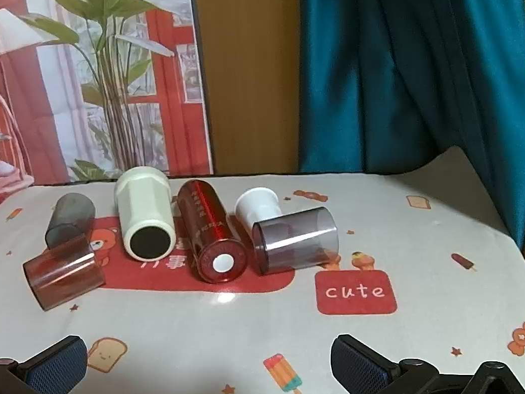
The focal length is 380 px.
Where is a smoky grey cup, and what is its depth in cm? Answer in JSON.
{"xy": [70, 218], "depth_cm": 49.9}
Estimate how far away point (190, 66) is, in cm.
76.1
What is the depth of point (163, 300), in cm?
41.2
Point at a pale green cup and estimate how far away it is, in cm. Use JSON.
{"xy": [145, 219], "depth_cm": 44.5}
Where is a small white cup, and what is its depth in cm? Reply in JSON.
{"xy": [257, 207], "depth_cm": 46.4}
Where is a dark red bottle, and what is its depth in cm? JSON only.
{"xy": [211, 238], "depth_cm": 41.0}
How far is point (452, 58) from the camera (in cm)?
35.9
